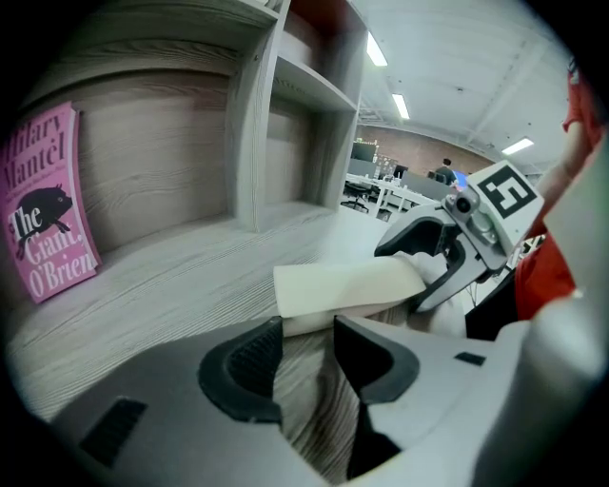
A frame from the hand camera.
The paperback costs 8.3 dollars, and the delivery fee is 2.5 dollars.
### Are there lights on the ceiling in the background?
Yes, there are several lights on the ceiling.

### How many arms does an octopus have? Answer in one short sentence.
An octopus has eight arms.

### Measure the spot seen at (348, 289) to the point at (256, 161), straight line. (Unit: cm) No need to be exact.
20 cm

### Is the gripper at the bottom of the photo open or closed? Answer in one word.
Open

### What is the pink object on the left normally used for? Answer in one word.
Reading

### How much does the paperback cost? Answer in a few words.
8.3 dollars

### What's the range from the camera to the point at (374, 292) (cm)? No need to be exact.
12 cm

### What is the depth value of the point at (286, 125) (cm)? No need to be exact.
30 cm

